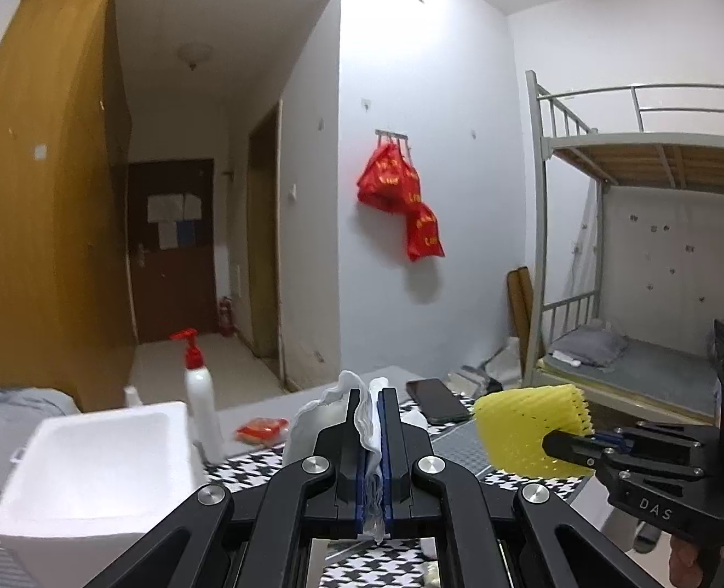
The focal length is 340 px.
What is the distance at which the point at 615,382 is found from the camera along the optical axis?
1113 mm

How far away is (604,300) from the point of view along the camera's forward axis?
185.8 cm

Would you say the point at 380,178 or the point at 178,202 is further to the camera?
the point at 178,202

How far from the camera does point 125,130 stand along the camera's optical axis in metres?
2.439

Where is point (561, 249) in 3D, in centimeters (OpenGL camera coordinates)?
(143.8, 34.0, -212.5)

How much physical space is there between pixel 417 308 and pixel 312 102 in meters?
1.285

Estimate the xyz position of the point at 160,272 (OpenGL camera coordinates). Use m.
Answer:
(-2.259, 0.268, -3.307)

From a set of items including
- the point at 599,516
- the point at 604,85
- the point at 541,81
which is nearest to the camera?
the point at 599,516

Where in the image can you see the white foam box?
(95,456)

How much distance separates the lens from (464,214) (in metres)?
1.941

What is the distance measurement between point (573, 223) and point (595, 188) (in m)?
0.313

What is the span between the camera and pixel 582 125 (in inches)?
61.20

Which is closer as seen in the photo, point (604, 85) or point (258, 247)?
point (604, 85)

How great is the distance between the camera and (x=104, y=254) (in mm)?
1940

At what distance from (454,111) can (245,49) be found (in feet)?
5.356

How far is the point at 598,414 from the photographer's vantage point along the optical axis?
4.952ft

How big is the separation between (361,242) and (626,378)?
140.8 centimetres

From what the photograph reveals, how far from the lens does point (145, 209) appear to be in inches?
122.46
